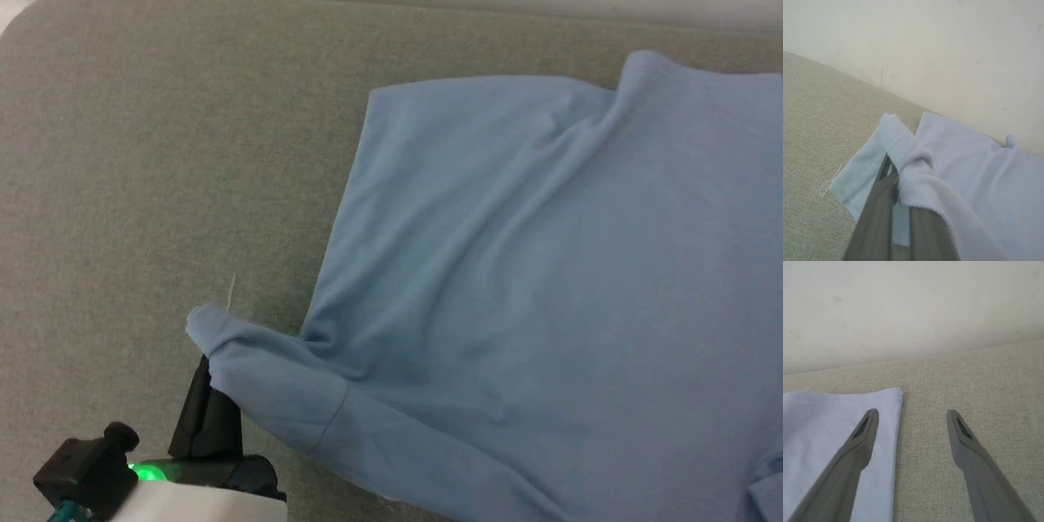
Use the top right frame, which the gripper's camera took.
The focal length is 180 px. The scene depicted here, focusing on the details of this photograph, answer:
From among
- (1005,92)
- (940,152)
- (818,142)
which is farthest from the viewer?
(1005,92)

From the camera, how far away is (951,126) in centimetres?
37.6

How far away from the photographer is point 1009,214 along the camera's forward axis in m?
0.256

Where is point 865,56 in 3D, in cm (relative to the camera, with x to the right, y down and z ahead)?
(-14.5, -22.0, 52.4)

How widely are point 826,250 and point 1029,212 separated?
277mm

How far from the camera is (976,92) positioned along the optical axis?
543 mm

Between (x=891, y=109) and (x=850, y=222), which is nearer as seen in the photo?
(x=850, y=222)

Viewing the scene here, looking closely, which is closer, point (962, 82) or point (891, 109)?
point (891, 109)

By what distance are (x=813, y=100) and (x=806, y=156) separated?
0.121 metres

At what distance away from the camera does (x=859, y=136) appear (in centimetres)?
26.4

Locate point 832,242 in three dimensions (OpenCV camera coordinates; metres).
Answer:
(-0.075, 0.103, 0.161)

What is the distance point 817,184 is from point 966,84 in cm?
47.3

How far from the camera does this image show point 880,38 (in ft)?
1.598

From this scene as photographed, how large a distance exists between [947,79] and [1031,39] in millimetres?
225

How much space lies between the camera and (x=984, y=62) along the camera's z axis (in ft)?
1.607

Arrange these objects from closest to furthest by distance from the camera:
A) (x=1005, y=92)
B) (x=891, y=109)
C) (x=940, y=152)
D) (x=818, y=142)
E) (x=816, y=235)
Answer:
(x=816, y=235) < (x=818, y=142) < (x=940, y=152) < (x=891, y=109) < (x=1005, y=92)

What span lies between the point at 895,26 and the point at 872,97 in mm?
229

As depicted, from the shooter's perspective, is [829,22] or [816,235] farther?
[829,22]

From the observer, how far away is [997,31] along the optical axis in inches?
17.32

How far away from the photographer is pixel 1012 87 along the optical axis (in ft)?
1.707

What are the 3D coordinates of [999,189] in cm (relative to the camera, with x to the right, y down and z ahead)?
(13.5, 9.3, 28.7)

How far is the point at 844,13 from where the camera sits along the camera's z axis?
0.459 m

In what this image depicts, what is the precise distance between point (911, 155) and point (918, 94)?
1.664 feet
